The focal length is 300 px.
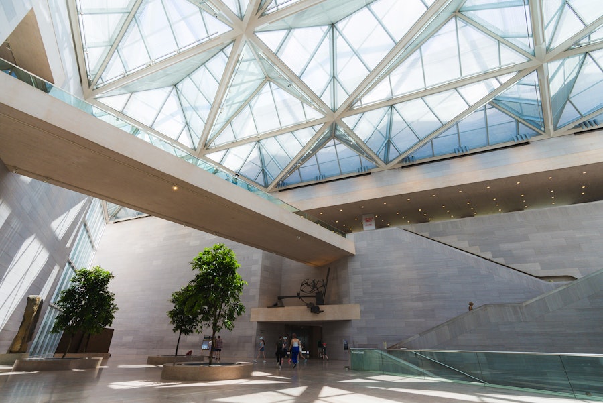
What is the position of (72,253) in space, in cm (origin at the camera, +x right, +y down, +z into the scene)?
(-1779, 401, 2338)

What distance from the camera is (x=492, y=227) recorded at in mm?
24219

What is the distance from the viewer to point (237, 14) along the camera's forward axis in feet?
50.0

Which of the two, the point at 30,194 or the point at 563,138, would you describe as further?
the point at 563,138

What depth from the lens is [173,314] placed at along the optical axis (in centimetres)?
2058

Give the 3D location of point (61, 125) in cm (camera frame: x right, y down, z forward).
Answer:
(-842, -268, 1054)

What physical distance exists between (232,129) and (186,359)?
56.5 feet

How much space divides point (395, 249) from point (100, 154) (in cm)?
2006

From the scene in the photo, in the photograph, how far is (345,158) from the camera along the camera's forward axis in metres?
29.1

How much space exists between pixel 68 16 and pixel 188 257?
885 inches

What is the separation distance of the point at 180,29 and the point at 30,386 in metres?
16.2

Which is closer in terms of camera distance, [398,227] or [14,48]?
[14,48]

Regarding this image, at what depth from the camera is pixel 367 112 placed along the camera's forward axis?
77.7ft

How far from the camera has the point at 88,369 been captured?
13.2 m

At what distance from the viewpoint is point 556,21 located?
16.0m

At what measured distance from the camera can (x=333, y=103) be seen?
22.0 metres

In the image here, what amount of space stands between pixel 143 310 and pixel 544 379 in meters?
32.2

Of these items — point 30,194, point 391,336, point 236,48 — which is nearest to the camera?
point 30,194

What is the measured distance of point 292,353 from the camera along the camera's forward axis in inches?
624

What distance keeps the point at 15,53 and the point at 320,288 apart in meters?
24.8

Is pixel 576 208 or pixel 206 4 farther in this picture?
pixel 576 208

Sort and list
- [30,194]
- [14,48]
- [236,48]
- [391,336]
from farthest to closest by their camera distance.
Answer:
1. [391,336]
2. [236,48]
3. [30,194]
4. [14,48]

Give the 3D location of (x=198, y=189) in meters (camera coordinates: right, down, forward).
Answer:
(-5.07, -0.59, 14.82)
